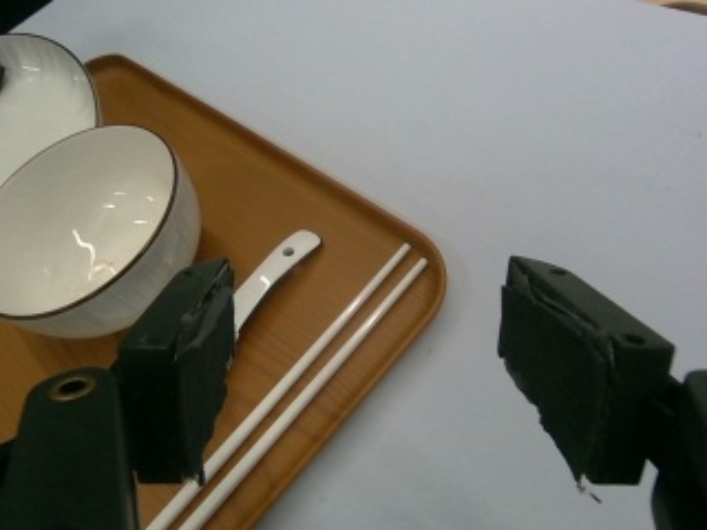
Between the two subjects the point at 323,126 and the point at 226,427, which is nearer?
the point at 226,427

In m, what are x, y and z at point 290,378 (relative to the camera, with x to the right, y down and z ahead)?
(-0.030, 0.053, 0.224)

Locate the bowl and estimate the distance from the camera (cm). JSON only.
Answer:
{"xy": [69, 226], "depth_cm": 25.8}

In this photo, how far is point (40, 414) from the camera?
0.059 meters

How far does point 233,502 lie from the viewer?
0.206 m

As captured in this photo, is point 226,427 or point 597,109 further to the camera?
point 597,109

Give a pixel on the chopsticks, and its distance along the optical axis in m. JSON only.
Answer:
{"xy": [334, 363], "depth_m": 0.224}

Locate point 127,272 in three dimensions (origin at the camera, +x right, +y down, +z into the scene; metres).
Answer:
(-0.096, 0.003, 0.198)

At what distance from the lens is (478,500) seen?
0.632 ft

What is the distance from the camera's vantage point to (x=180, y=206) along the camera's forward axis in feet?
0.707

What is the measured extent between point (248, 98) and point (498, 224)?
0.204 metres

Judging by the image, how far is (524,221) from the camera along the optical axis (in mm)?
251

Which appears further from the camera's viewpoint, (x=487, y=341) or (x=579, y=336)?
(x=487, y=341)

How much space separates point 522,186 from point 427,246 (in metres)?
0.067

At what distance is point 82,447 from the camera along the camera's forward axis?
54 millimetres

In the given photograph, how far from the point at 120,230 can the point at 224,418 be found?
0.122 metres

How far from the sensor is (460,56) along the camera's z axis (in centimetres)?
32.4

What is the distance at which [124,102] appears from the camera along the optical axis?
0.372 meters

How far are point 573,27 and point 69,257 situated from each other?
0.339m
